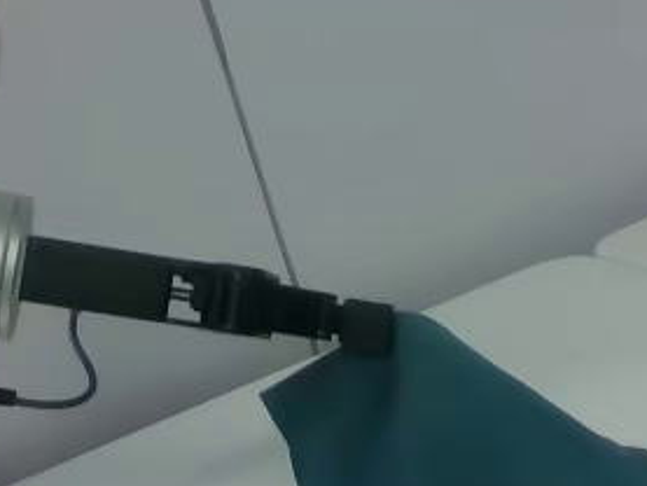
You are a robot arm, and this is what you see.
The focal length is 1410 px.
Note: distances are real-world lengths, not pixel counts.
| point-to-point distance point x=484, y=442–point x=293, y=141 | 35.3 centimetres |
| point x=484, y=442 vs point x=349, y=251 farther | Point x=349, y=251 |
| point x=358, y=218 depth | 88.8 centimetres |
| point x=253, y=230 depth (from camera) | 86.8 centimetres |
